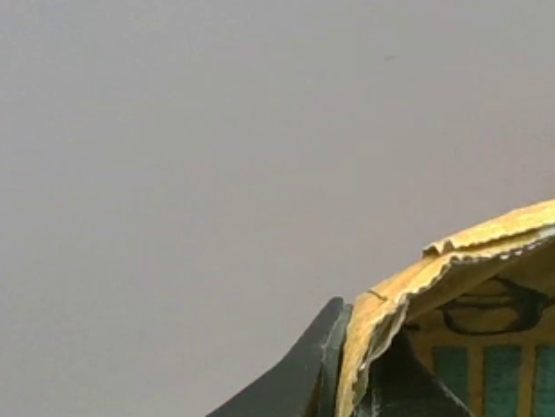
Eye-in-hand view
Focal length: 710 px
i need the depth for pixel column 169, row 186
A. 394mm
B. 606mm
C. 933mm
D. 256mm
B

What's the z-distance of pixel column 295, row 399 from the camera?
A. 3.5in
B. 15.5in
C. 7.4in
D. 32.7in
A

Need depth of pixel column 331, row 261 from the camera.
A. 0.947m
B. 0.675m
B

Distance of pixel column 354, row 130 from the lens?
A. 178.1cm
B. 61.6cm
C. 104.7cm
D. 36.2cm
B

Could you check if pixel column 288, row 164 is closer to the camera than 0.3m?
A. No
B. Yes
A

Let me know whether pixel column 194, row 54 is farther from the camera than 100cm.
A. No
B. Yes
A

